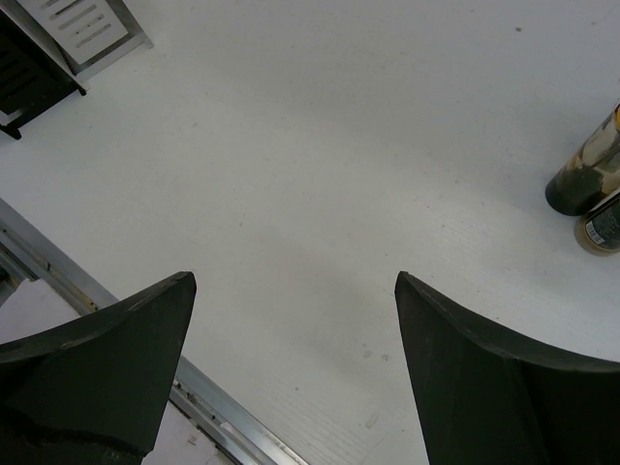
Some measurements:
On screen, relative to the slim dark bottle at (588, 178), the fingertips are lower.
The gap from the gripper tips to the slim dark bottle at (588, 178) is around 27 cm.
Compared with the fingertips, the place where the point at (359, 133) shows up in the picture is higher.
